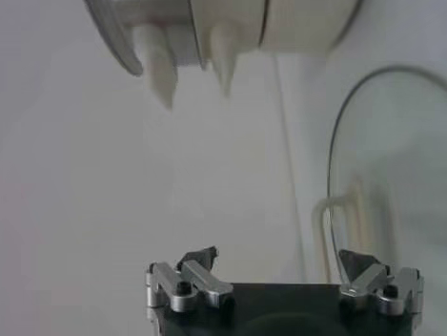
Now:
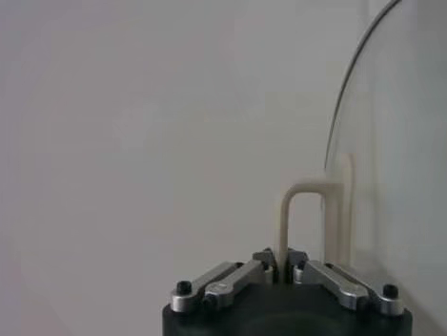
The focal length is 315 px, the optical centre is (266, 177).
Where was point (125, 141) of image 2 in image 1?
[44, 236]
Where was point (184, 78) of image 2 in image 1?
[104, 173]
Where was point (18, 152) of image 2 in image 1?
out of view
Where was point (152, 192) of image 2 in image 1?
[72, 285]
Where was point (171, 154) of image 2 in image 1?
[91, 245]
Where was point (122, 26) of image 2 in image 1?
[45, 130]
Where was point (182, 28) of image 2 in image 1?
[102, 130]
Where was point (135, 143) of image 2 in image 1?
[55, 237]
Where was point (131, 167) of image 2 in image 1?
[49, 261]
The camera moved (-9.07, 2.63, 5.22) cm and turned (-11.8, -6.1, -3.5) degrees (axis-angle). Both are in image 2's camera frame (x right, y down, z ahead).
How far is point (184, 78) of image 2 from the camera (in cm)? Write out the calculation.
Same point in image 1: (104, 173)
Lens distortion: small
Corrected for the turn = (104, 173) rotated by (11.8, 6.1, 3.5) degrees = (143, 100)
Shift in x = 143 - 184 = -41 px
Pixels from centre = 143 - 266 = -123 px
Depth = (focal length * move right - pixels from centre * move ahead) / shift = (315 * (-9.07) - (-123) * 5.22) / (-41) = (-2857.05 - (-642.06)) / (-41) = -2214.99 / (-41) = 54.0 cm
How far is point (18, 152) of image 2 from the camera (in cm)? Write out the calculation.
Same point in image 1: out of view, so can't triangulate
Depth ≈ 56.4 cm
